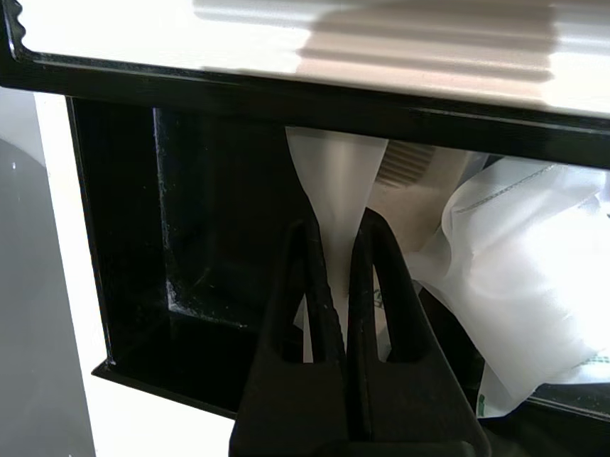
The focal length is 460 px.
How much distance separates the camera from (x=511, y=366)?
12.7 centimetres

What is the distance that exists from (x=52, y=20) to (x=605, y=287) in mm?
148

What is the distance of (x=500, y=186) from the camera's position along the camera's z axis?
0.12 metres

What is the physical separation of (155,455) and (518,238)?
0.26 m

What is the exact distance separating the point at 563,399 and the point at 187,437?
0.20 m

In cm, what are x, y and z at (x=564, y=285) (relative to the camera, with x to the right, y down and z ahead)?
(6.5, 1.4, 11.6)

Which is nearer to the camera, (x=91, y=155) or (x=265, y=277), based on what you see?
(x=91, y=155)

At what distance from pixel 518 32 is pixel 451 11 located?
12mm

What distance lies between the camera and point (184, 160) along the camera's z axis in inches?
6.69

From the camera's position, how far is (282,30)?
9.5 cm

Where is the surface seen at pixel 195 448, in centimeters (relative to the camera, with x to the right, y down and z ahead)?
(-6.3, 12.8, 26.2)

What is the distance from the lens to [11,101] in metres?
0.49

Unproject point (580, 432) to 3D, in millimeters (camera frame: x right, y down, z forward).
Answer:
(95, 70, 158)

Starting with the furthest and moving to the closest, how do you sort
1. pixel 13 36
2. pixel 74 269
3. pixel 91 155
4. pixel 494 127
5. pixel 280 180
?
1. pixel 74 269
2. pixel 280 180
3. pixel 91 155
4. pixel 13 36
5. pixel 494 127

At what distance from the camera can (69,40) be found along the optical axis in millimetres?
109

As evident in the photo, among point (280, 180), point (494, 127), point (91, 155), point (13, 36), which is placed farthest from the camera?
point (280, 180)

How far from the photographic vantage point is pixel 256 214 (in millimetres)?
172

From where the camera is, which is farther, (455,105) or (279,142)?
(279,142)

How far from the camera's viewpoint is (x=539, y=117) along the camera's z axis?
0.280ft

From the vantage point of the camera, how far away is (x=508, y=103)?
0.285 ft

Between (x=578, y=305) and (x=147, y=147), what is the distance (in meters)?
0.14

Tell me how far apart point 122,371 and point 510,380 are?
0.13 metres

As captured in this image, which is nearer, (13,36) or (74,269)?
(13,36)
